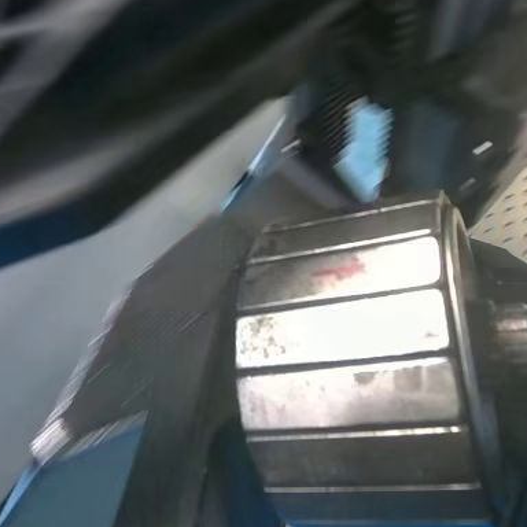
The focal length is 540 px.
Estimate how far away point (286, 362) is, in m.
0.067
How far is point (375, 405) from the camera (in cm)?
6.3
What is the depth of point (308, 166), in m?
0.131
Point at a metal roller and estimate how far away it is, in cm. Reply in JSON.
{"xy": [349, 346], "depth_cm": 6.5}
